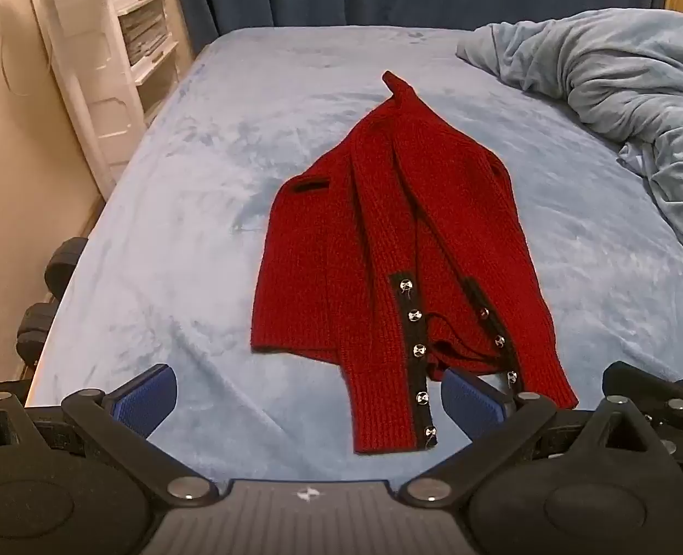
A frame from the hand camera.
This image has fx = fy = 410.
What is the distance between the camera and the red knit cardigan @ (x=400, y=244)? roughly 465 millimeters
Please compare pixel (x=650, y=219) and pixel (x=136, y=271) and say which is nearer to the camera. pixel (x=136, y=271)
Any idea how far the light blue bedsheet @ (x=170, y=244) is from the red knit cardigan @ (x=400, y=244)? roughly 315 millimeters
The light blue bedsheet @ (x=170, y=244) is how far from the camera? roughly 537 millimeters
How much greater is the camera distance to pixel (x=45, y=183) than to pixel (x=435, y=212)? roughly 419 millimeters
